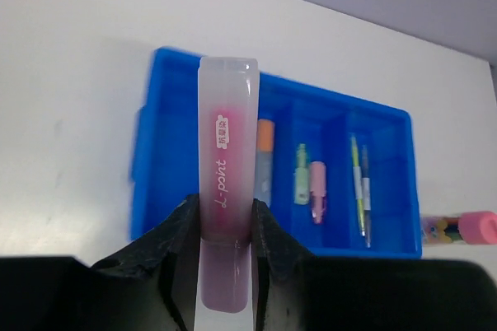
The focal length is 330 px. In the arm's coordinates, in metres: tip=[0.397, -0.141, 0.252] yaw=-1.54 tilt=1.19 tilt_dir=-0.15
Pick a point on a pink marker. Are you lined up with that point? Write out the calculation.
Pink marker: at (227, 159)
Where the gripper would land if lowered vertically: (226, 206)
Error right in the image ≈ -0.010 m
Error up in the image ≈ 0.013 m
Image right, in the arm's axes = (cos(yaw), sin(yaw)) = (cos(-1.54), sin(-1.54)) = (0.031, -1.000)
Image up, in the arm's axes = (-sin(yaw), cos(yaw)) = (1.000, 0.031)
Move = error right × image right + error up × image up = -0.010 × (0.031, -1.000) + 0.013 × (1.000, 0.031) = (0.013, 0.010) m
New position = tip + move = (0.397, -0.141) + (0.013, 0.010) = (0.410, -0.131) m
Distance to move = √(0.013² + 0.010²) = 0.016 m
Lined up (within 0.02 m)? 0.016 < 0.02, so yes
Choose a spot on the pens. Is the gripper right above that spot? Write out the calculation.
Pens: at (358, 188)
Where the gripper would land if lowered vertically: (226, 206)
Error right in the image ≈ 0.290 m
Error up in the image ≈ 0.077 m
Image right, in the arm's axes = (cos(yaw), sin(yaw)) = (cos(-1.54), sin(-1.54)) = (0.031, -1.000)
Image up, in the arm's axes = (-sin(yaw), cos(yaw)) = (1.000, 0.031)
Move = error right × image right + error up × image up = 0.290 × (0.031, -1.000) + 0.077 × (1.000, 0.031) = (0.086, -0.288) m
New position = tip + move = (0.397, -0.141) + (0.086, -0.288) = (0.483, -0.429) m
Distance to move = √(0.086² + (-0.288)²) = 0.301 m
Lined up (within 0.02 m)? 0.301 ≥ 0.02, so no
